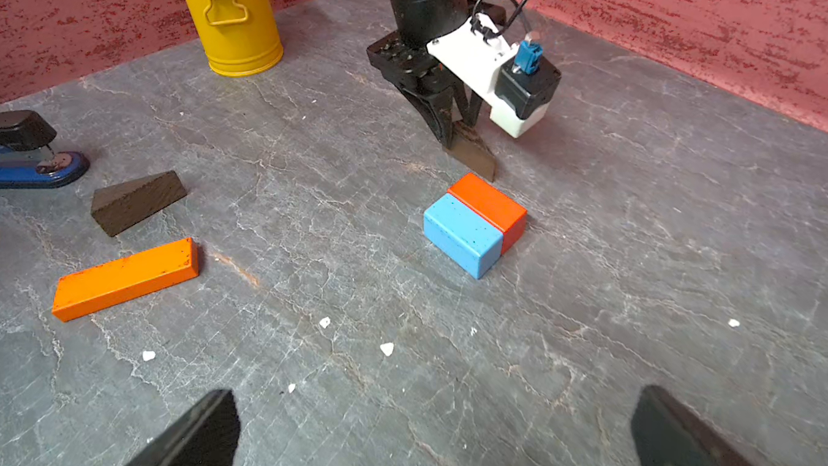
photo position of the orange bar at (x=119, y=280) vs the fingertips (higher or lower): higher
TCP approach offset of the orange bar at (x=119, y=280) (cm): 17
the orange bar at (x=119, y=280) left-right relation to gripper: left
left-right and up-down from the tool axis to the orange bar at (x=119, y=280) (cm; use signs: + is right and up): (-23, -10)
